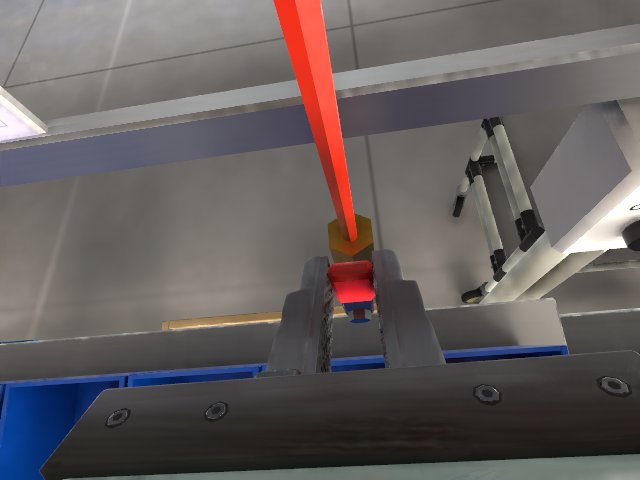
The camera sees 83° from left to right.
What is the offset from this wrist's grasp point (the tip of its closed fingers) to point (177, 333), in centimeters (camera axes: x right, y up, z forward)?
(-15.2, -7.6, 18.6)

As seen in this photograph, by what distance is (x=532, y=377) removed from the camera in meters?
0.066

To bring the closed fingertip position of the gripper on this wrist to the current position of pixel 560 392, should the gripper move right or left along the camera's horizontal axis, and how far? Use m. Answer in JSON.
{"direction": "right", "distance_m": 0.027}

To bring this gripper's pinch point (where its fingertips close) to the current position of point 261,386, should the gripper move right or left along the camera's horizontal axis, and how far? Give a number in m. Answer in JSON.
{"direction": "left", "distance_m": 0.027}

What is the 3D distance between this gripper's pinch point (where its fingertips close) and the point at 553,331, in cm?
23.7

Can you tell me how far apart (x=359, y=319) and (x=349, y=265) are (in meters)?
0.057

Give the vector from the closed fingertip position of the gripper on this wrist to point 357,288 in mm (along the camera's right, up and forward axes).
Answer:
(1, -6, -10)

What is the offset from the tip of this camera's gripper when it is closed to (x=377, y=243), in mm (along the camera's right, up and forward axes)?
(235, 0, 1404)

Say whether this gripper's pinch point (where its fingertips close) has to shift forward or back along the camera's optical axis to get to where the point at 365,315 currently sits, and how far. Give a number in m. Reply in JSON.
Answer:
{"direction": "forward", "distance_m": 0.027}

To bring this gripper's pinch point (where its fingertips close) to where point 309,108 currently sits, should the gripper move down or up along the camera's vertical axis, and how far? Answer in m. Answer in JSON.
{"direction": "up", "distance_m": 0.044}

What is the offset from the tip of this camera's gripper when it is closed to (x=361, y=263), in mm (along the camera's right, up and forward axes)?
(2, 5, -19)

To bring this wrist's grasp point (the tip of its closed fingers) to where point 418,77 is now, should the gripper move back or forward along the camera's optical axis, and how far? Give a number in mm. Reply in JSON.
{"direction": "back", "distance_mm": 33}

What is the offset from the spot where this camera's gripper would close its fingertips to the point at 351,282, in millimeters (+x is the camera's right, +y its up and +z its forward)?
(-2, -2, -18)

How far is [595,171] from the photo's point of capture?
0.514ft

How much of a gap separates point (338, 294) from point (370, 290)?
14 millimetres

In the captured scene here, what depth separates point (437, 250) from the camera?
4.958 ft

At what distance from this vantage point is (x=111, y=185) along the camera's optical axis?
1.946m

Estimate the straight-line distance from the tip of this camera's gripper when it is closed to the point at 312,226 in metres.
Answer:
1.491

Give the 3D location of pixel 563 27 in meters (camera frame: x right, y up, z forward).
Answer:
(1.300, 1.135, 1.929)

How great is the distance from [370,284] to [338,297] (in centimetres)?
2.1
